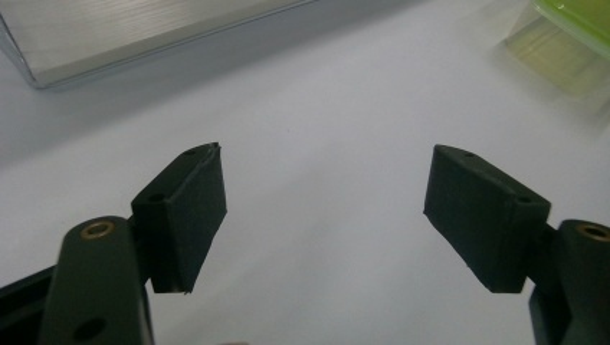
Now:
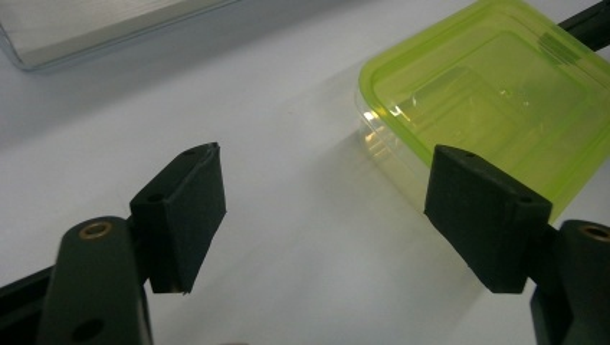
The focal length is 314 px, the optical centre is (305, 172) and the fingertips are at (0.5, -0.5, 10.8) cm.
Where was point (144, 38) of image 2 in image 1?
[153, 57]
